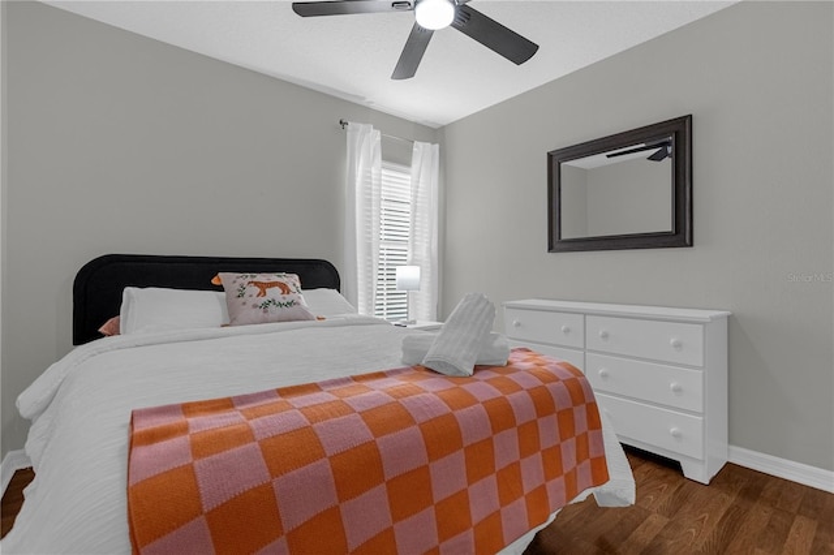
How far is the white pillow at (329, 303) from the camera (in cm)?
291.6
